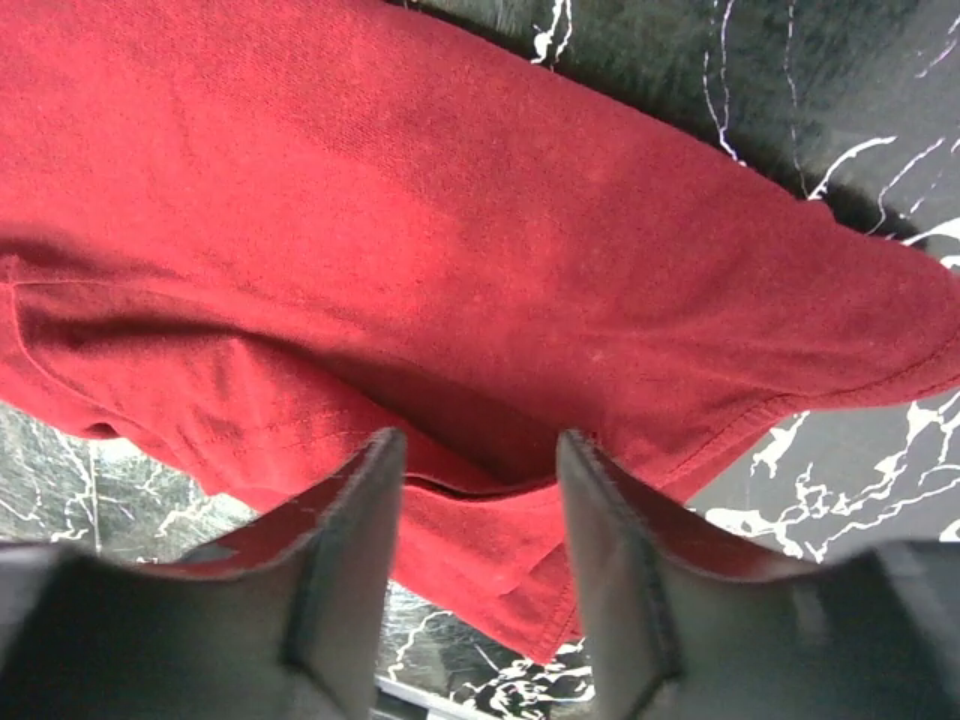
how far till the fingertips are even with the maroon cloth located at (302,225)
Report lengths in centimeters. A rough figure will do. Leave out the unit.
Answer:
6
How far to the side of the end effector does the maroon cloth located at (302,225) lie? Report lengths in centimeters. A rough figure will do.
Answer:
left 5
